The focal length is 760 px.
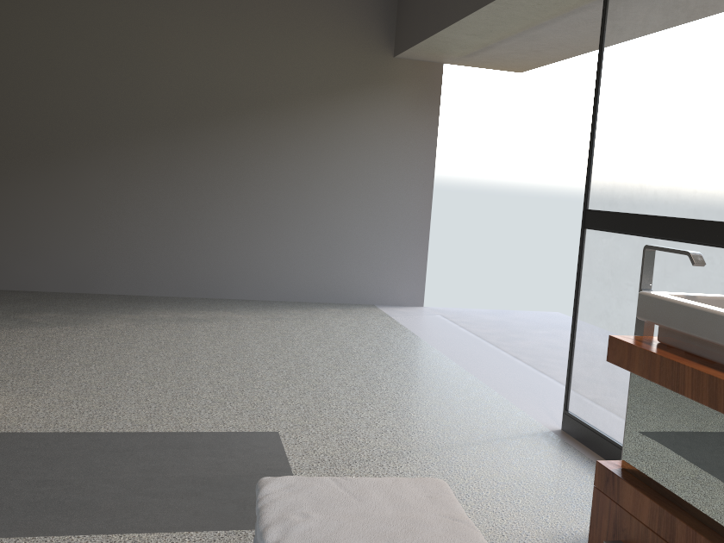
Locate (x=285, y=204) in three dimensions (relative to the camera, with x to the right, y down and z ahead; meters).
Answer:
(-0.69, -0.61, 6.95)

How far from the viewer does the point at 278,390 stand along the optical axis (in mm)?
4065

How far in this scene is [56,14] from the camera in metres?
6.34

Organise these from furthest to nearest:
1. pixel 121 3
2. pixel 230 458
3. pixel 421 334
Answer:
pixel 121 3 > pixel 421 334 > pixel 230 458

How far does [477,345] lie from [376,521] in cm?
466

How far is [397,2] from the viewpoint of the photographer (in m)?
6.94

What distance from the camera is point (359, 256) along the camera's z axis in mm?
7167

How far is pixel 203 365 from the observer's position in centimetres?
450

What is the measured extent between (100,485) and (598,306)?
4247mm

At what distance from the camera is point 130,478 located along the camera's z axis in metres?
2.78

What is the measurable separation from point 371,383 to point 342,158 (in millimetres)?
3142

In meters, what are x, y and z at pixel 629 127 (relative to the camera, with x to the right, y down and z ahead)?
(2.03, -1.10, 5.73)

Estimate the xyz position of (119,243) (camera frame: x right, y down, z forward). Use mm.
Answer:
(-2108, -245, 6679)

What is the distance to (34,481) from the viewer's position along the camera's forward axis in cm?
270

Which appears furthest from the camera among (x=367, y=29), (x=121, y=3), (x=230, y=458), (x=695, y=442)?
(x=367, y=29)

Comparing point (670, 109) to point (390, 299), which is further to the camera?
point (390, 299)

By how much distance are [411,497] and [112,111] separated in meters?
6.02

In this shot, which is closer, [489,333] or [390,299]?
[489,333]

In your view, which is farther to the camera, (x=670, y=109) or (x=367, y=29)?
(x=367, y=29)

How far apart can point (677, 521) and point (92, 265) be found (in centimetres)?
566

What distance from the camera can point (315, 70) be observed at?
270 inches

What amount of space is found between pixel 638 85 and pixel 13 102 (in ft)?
16.5

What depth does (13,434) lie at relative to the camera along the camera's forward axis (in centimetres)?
314
